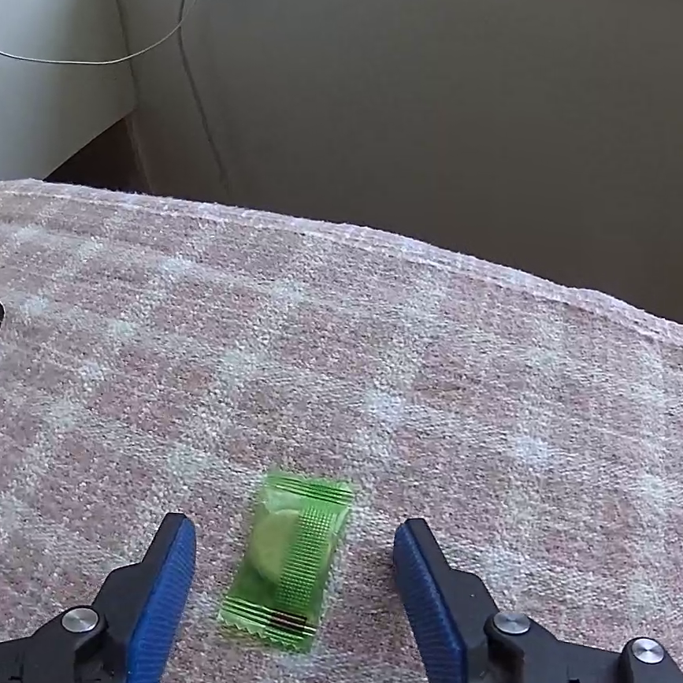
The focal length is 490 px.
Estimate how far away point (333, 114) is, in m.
0.51
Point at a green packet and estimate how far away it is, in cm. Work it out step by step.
Position in the image: (271, 602)
Opposite edges: (247, 543), (328, 570)
Apparent size = √((328 − 247)² + (570 − 543)²) = 85 px
Real size ≈ 2.2 cm
Distance = focal length × real size ÷ apparent size = 490 × 2.2 ÷ 85 = 12.7 cm
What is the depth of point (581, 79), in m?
0.35
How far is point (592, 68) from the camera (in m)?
0.34
